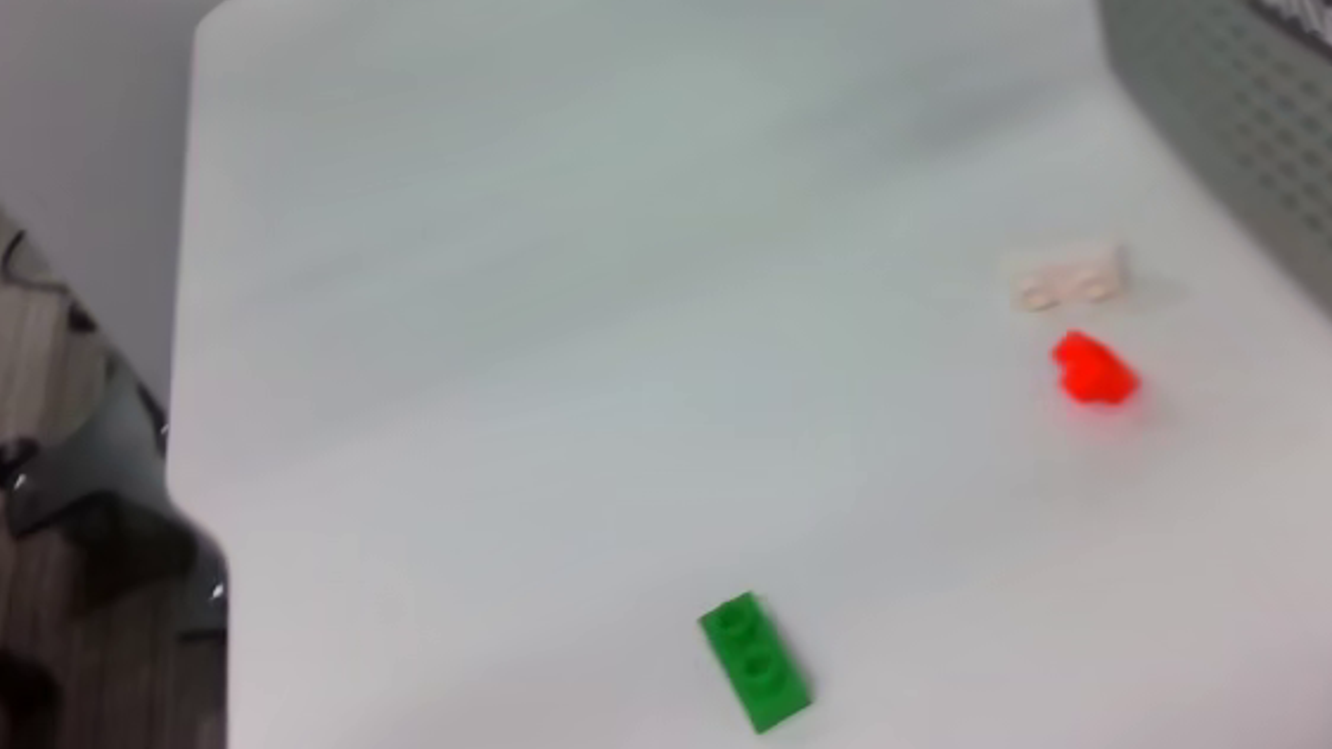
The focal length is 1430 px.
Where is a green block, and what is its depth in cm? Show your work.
Pixel: (759, 667)
Opposite edges: (729, 675), (783, 647)
Size in the image = √((783 − 729)² + (675 − 647)²) = 61 px
Actual size ≈ 1.5 cm
Distance = focal length × actual size / size in the image = 1430 × 1.5 / 61 = 35.2 cm
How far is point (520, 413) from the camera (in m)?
0.47
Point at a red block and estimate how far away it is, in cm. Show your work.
Pixel: (1096, 375)
Opposite edges: (1060, 343), (1120, 403)
Size in the image = √((1120 − 1060)² + (403 − 343)²) = 85 px
Actual size ≈ 2.2 cm
Distance = focal length × actual size / size in the image = 1430 × 2.2 / 85 = 37.0 cm
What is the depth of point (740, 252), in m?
0.49
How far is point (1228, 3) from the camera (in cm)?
36.0
